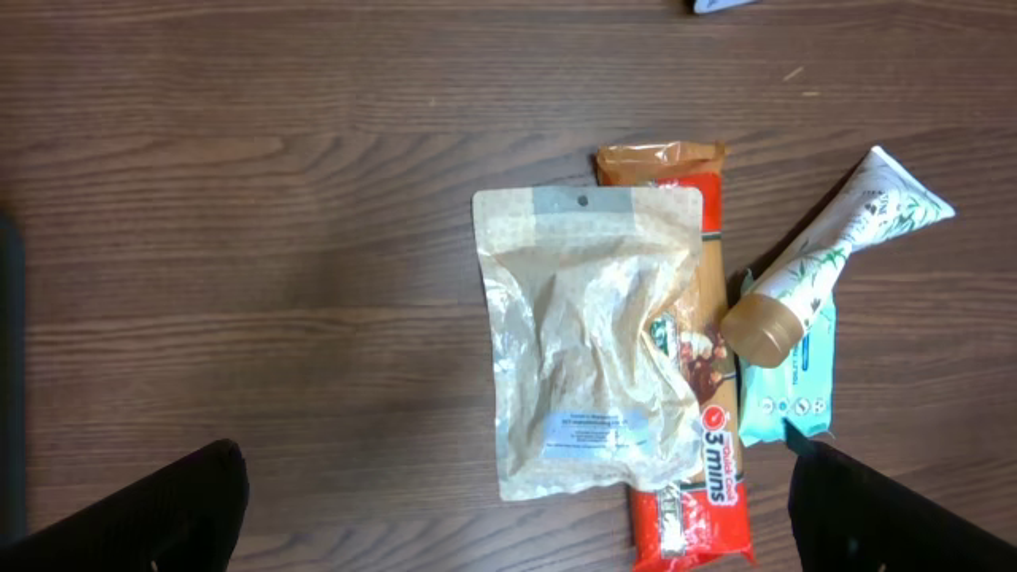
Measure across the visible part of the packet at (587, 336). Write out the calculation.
Physical size ≈ 21.8 cm
Edge pixels: (587, 188), (587, 486)
Apparent size = 486 − 188 = 298 px
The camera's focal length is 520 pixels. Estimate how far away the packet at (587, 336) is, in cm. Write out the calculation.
Depth = focal length × physical size / apparent size = 520 × 21.8 / 298 = 38.0 cm
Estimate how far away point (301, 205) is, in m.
0.37
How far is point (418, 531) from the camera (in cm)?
38.5
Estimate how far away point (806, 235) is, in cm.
39.2
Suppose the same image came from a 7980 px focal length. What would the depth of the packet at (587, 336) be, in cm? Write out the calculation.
Depth = focal length × physical size / apparent size = 7980 × 21.8 / 298 = 583.8 cm
